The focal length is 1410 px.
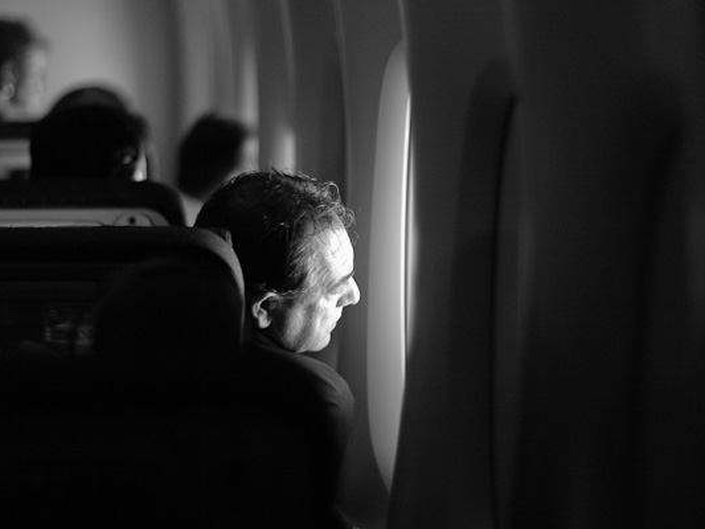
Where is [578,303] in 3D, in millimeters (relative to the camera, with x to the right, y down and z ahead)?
(327, 56, 2038)

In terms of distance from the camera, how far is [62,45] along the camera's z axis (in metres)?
12.9

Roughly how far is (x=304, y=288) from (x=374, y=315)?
4.28ft

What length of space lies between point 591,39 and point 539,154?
245mm

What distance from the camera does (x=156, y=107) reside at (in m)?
12.7

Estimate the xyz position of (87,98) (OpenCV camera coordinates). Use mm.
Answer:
(-786, -493, 4190)

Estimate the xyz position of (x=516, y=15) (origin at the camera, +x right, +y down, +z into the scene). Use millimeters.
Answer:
(253, -384, 2169)

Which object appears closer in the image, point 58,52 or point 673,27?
point 673,27

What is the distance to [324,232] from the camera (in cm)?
247

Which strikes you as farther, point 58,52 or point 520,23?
point 58,52

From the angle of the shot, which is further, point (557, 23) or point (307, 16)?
point (307, 16)

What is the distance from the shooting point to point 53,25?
1288cm

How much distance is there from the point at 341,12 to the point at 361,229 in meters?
0.59

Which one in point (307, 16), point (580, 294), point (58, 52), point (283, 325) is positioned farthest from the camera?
point (58, 52)

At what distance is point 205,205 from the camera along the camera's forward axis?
2432 millimetres

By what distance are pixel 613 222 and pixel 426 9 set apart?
0.94m

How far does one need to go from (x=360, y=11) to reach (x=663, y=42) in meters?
2.01

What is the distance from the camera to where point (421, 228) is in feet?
9.46

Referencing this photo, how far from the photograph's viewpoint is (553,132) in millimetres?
2079

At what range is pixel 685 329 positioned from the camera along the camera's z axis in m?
1.74

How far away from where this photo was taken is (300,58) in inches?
192

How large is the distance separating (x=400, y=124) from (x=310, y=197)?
1191mm

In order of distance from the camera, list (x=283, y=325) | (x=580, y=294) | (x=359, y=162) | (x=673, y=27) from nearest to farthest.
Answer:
(x=673, y=27)
(x=580, y=294)
(x=283, y=325)
(x=359, y=162)
